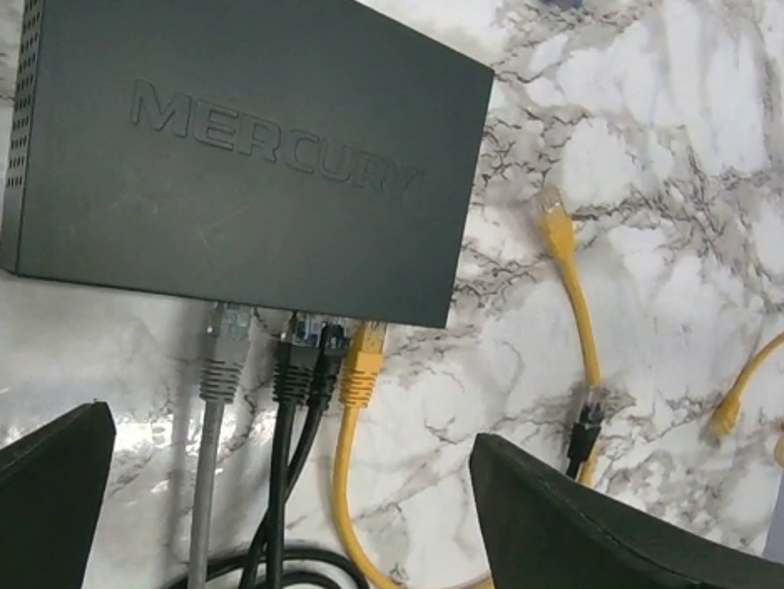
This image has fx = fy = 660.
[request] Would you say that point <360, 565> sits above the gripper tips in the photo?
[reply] No.
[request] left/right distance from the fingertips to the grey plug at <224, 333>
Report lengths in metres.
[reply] 0.023 metres left, roughly.
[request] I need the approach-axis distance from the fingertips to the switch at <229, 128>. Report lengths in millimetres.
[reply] The switch at <229, 128> is 93 millimetres ahead.
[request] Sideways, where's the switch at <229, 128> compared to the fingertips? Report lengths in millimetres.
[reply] 18 millimetres left.
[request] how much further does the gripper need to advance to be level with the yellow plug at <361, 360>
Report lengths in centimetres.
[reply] About 7.9 centimetres along the axis.
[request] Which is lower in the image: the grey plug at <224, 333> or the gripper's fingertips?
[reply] In the image, the gripper's fingertips appear lower than the grey plug at <224, 333>.
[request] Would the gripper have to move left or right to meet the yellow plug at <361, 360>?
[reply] My answer: right.
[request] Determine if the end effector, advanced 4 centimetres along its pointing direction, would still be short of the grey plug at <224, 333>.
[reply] Yes
